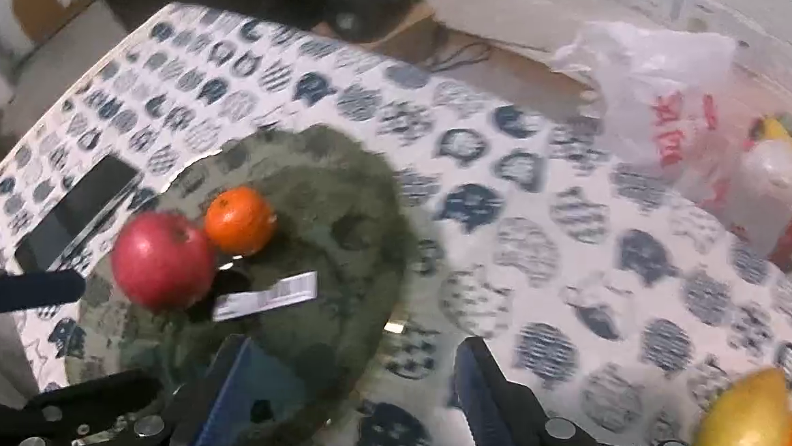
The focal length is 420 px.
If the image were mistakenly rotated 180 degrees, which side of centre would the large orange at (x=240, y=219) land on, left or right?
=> right
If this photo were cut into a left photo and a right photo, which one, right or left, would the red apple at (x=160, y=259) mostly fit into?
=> left
